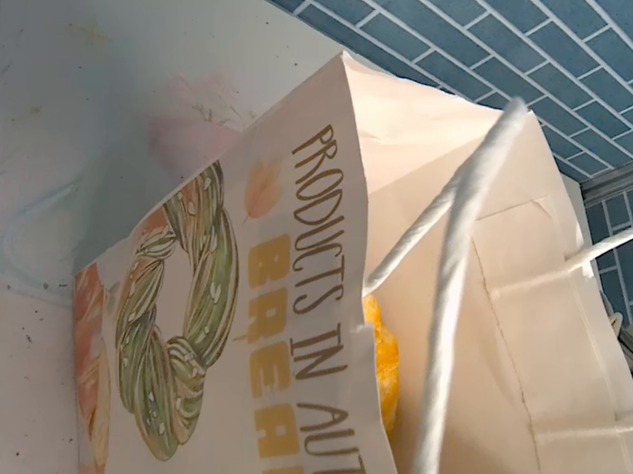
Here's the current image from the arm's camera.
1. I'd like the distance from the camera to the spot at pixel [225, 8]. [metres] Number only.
0.515
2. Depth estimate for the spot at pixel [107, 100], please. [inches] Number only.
16.7
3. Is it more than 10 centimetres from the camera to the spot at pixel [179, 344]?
yes
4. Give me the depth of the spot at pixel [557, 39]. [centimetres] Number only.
62.8
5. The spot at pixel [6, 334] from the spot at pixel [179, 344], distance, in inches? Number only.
6.8
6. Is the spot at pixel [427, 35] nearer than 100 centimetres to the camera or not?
yes
